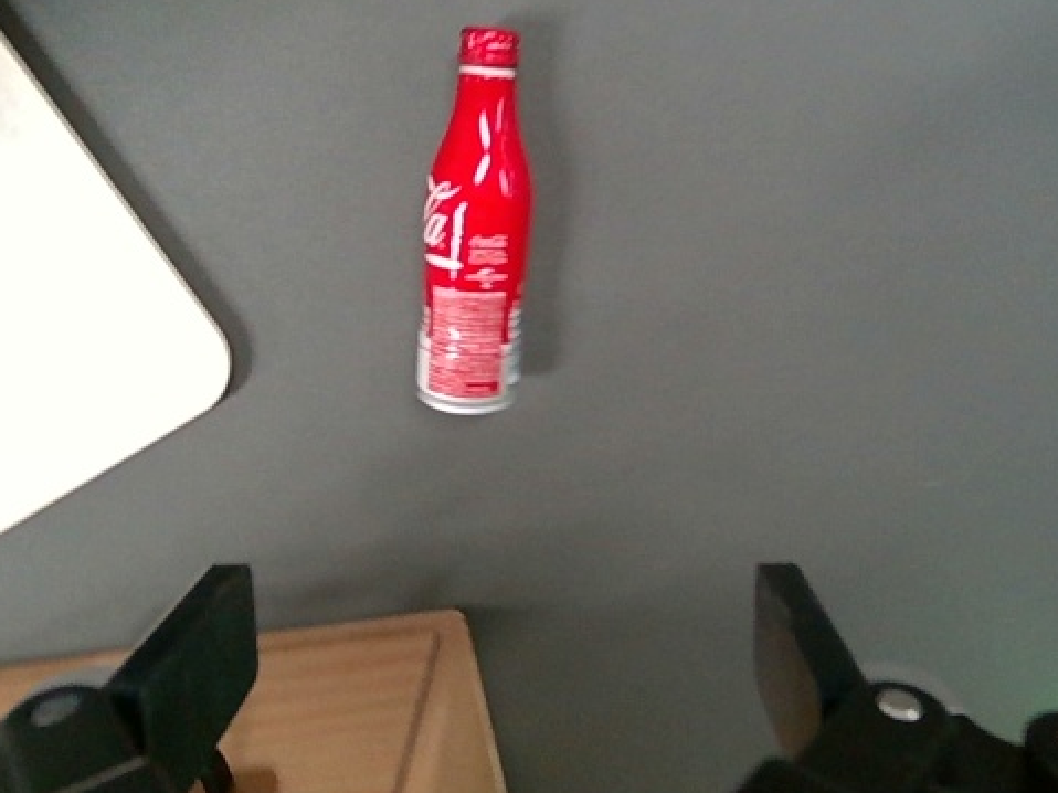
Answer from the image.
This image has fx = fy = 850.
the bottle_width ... 5.2 centimeters.
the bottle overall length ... 18.6 centimeters.
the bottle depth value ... 39.9 centimeters.
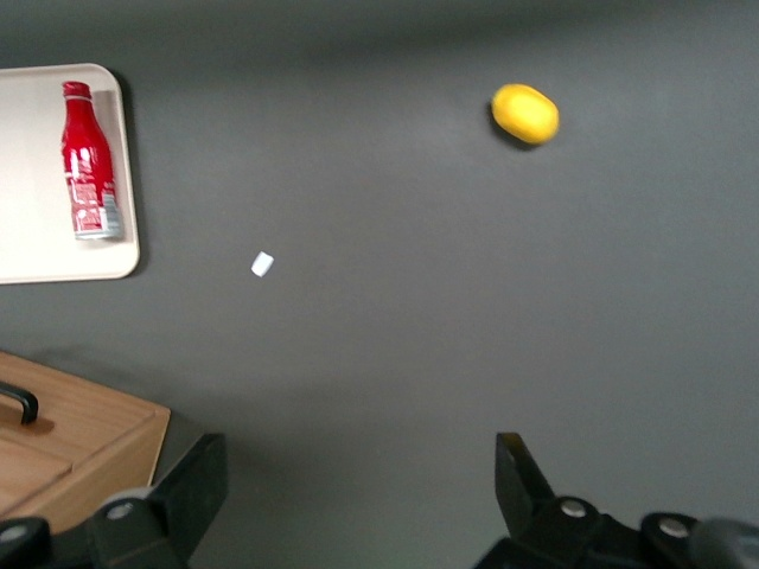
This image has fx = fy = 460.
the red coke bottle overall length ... 19.1 centimeters.
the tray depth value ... 59.5 centimeters.
